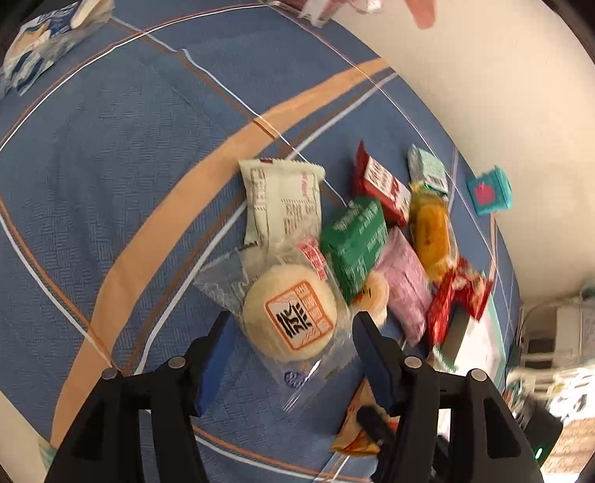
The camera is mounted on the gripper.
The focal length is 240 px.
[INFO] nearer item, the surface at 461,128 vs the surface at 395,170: the surface at 395,170
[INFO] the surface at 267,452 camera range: 0.13 m
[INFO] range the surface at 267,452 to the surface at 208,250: 0.16 m
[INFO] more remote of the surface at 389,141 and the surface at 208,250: the surface at 389,141
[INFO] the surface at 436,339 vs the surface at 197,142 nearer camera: the surface at 197,142
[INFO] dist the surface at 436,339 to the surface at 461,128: 0.47 m
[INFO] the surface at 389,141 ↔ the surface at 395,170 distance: 0.05 m
